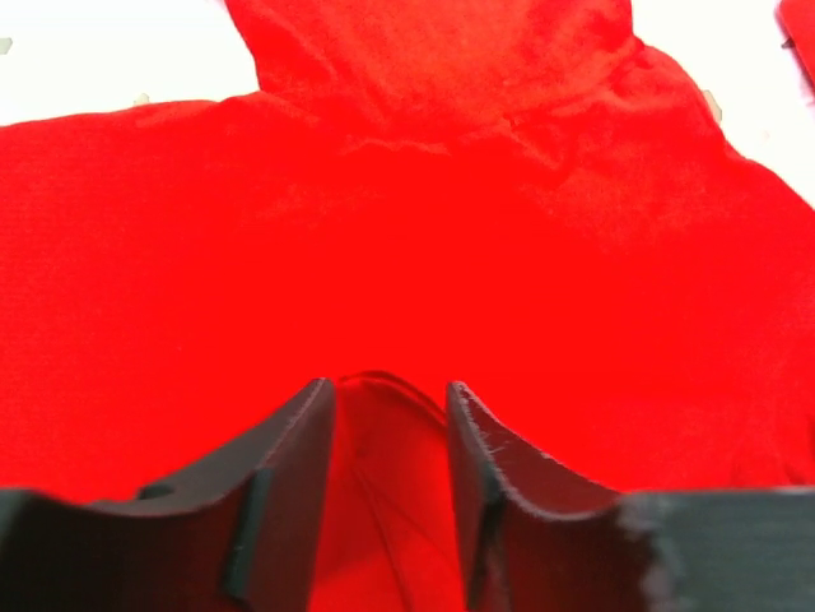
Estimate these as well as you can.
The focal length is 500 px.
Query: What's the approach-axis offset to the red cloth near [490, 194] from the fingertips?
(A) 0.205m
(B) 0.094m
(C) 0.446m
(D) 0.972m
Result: (B)
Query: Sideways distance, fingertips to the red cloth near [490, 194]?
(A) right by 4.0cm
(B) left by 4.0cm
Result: (A)
